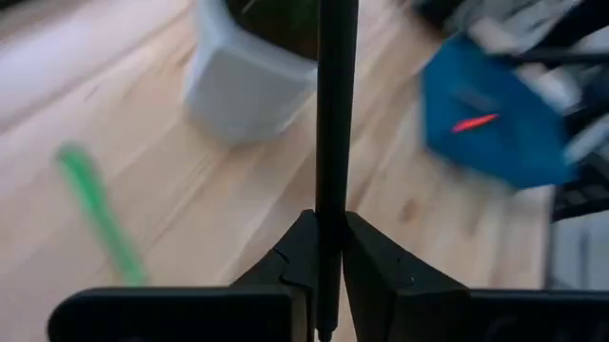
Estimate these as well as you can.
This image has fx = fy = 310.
### What vertical offset, in the gripper frame, lies between the slim dark pencil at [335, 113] and the gripper's approach axis? In centimeters, please.
4.2 up

